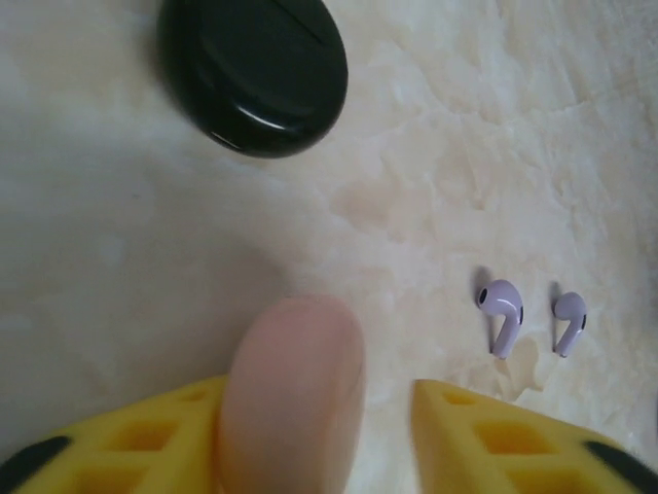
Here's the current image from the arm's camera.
Depth-wise, of the pink rounded case at 293,381 and the closed black case at 252,72, the nearer is the pink rounded case.
Depth-wise, of the spot at 119,345 and the spot at 379,135, the nearer is the spot at 119,345.
Depth-wise, of the spot at 382,173 and the spot at 42,311, the nearer is the spot at 42,311.
Depth-wise, of the spot at 508,209 and the spot at 248,477, the nearer is the spot at 248,477.
From the viewpoint of this photo, the spot at 266,344 is 2.9in away.
The Euclidean distance from the closed black case at 252,72 to the spot at 382,173 measures 2.5in.
The spot at 508,209 and the pink rounded case at 293,381 sit about 6.3in from each other.
